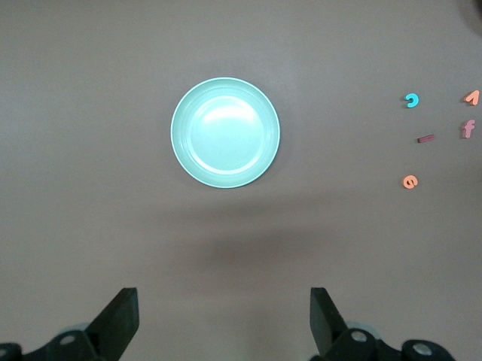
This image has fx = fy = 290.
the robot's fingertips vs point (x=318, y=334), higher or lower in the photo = Higher.
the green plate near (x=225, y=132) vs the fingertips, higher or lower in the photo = Higher.
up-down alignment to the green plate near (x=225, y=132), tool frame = 12.3 centimeters up.
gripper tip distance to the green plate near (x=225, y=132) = 41.0 centimeters.
